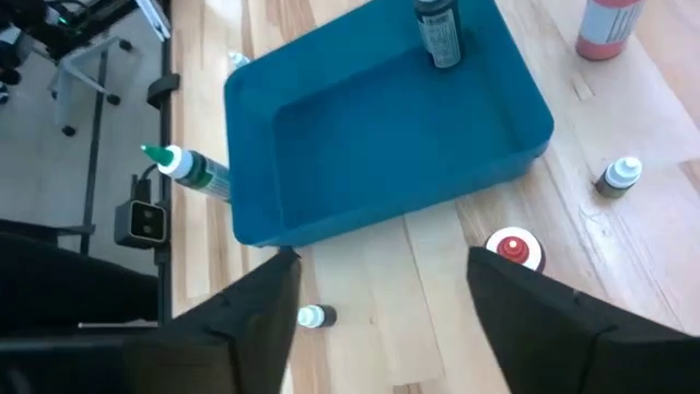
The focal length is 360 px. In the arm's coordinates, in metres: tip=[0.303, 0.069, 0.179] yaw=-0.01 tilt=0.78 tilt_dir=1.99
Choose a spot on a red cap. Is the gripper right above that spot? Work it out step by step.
Red cap: pixel (511, 247)
Where the gripper would land: (459, 298)
Error right in the picture ≈ 0.039 m
Error up in the picture ≈ 0.018 m
Picture right, in the arm's axes = (cos(yaw), sin(yaw)) = (cos(-0.01), sin(-0.01)) = (1.000, -0.010)
Picture up, in the arm's axes = (-sin(yaw), cos(yaw)) = (0.010, 1.000)
Move = error right * picture right + error up * picture up = 0.039 * (1.000, -0.010) + 0.018 * (0.010, 1.000) = (0.039, 0.018) m
New position = tip + move = (0.303, 0.069) + (0.039, 0.018) = (0.342, 0.087) m
Length of the move = sqrt(0.039^2 + 0.018^2) = 0.043 m
Lined up (within 0.02 m)? 0.043 >= 0.02, so no
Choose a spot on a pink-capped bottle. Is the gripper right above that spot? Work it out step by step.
Pink-capped bottle: pixel (614, 31)
Where the gripper would land: (459, 298)
Error right in the picture ≈ 0.131 m
Error up in the picture ≈ 0.183 m
Picture right, in the arm's axes = (cos(yaw), sin(yaw)) = (cos(-0.01), sin(-0.01)) = (1.000, -0.010)
Picture up, in the arm's axes = (-sin(yaw), cos(yaw)) = (0.010, 1.000)
Move = error right * picture right + error up * picture up = 0.131 * (1.000, -0.010) + 0.183 * (0.010, 1.000) = (0.133, 0.182) m
New position = tip + move = (0.303, 0.069) + (0.133, 0.182) = (0.436, 0.251) m
Length of the move = sqrt(0.133^2 + 0.182^2) = 0.225 m
Lined up (within 0.02 m)? 0.225 >= 0.02, so no
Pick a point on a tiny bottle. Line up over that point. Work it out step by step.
Tiny bottle: pixel (195, 171)
Where the gripper would land: (459, 298)
Error right in the picture ≈ -0.214 m
Error up in the picture ≈ 0.111 m
Picture right, in the arm's axes = (cos(yaw), sin(yaw)) = (cos(-0.01), sin(-0.01)) = (1.000, -0.010)
Picture up, in the arm's axes = (-sin(yaw), cos(yaw)) = (0.010, 1.000)
Move = error right * picture right + error up * picture up = -0.214 * (1.000, -0.010) + 0.111 * (0.010, 1.000) = (-0.213, 0.113) m
New position = tip + move = (0.303, 0.069) + (-0.213, 0.113) = (0.090, 0.182) m
Length of the move = sqrt((-0.213)^2 + 0.113^2) = 0.241 m
Lined up already (within 0.02 m)? 0.241 >= 0.02, so no
